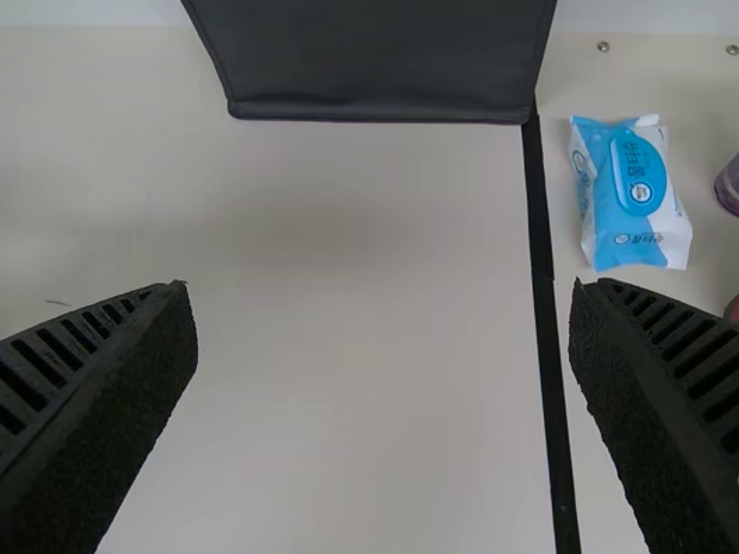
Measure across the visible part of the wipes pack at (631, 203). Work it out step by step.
Actual size ≈ 12.9 cm
Edges: (621, 122), (640, 263)
Apparent size = sqrt((640 - 621)^2 + (263 - 122)^2) = 142 px
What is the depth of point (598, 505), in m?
0.40
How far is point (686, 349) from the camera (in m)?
0.09
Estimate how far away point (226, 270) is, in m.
0.47
